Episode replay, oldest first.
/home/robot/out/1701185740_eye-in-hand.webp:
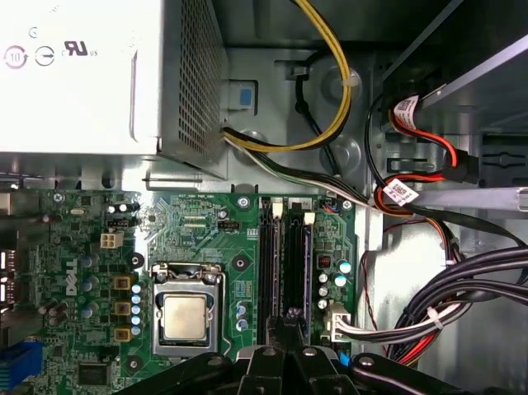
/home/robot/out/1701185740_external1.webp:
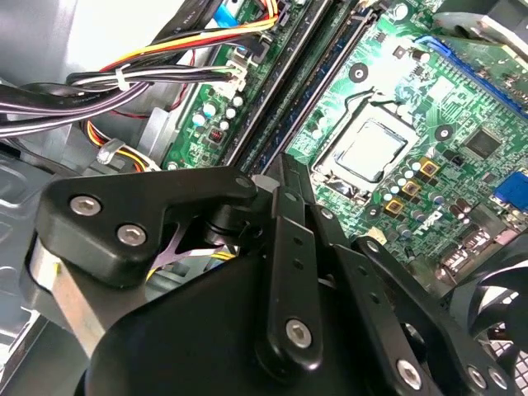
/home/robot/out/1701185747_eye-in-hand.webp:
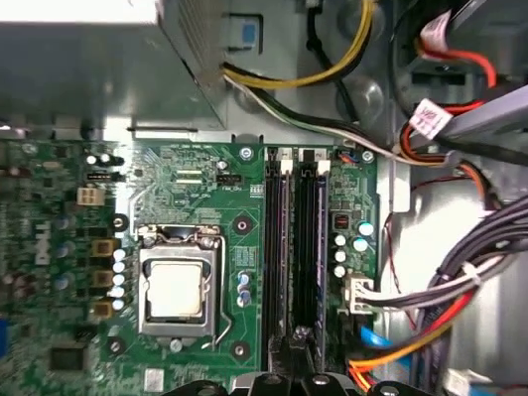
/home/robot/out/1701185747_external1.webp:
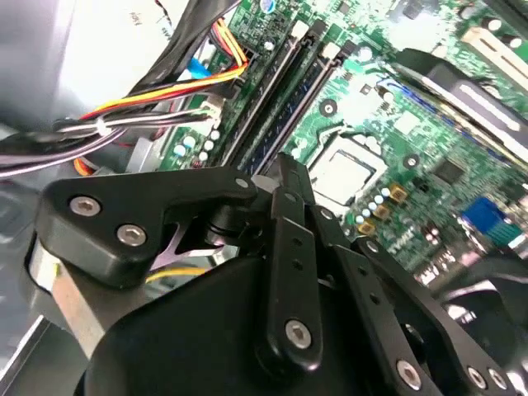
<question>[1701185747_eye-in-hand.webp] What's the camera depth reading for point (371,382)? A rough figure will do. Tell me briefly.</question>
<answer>Maybe 20 cm.</answer>
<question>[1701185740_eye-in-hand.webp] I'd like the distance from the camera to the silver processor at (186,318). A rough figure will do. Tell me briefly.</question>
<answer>The depth is 23 cm.</answer>
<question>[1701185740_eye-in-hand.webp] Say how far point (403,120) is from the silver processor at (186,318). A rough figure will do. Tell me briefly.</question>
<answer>Somewhere around 19 cm.</answer>
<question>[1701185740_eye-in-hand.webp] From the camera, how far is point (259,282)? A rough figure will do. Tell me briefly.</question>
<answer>23 cm or so.</answer>
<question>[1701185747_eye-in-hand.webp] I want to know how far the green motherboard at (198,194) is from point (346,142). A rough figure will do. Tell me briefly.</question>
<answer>Estimated: 9 cm.</answer>
